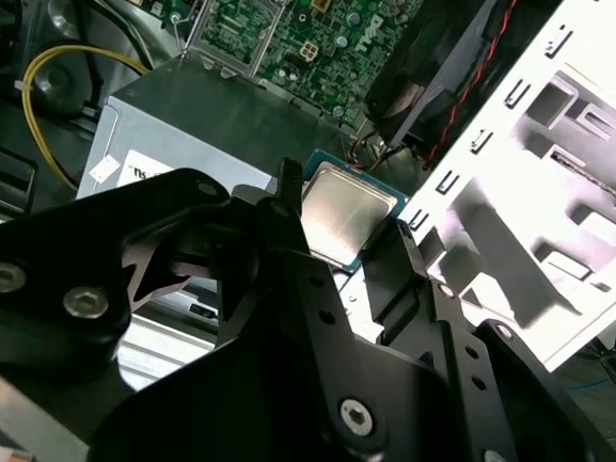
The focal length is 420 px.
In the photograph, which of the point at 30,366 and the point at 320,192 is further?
the point at 320,192

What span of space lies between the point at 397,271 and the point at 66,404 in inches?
3.75

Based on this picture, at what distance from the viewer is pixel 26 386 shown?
0.198 feet

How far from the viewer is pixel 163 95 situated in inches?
8.40

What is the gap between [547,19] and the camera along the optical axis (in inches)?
6.16

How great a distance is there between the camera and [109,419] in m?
0.055

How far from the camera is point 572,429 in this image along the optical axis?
8.7cm

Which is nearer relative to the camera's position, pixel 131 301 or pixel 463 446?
pixel 463 446

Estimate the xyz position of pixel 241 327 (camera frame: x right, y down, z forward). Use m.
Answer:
(-0.015, 0.022, 0.096)

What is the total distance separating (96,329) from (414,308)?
83mm

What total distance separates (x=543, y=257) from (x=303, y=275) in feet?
1.260

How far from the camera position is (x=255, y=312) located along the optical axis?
0.092 meters

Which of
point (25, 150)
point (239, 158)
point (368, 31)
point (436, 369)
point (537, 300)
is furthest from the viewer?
point (25, 150)

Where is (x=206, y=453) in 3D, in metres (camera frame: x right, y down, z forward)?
(-0.014, 0.030, 0.056)

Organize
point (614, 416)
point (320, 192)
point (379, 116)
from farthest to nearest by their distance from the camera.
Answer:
point (614, 416) → point (379, 116) → point (320, 192)

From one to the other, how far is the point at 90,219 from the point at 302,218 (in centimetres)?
7.5

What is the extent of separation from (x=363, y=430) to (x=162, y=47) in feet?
1.053

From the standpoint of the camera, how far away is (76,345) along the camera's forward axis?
0.061m

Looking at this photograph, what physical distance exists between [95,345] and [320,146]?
0.235m

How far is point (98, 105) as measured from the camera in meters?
0.333

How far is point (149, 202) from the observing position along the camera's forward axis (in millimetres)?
95

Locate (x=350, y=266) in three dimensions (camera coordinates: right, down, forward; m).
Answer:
(0.016, 0.013, 0.158)
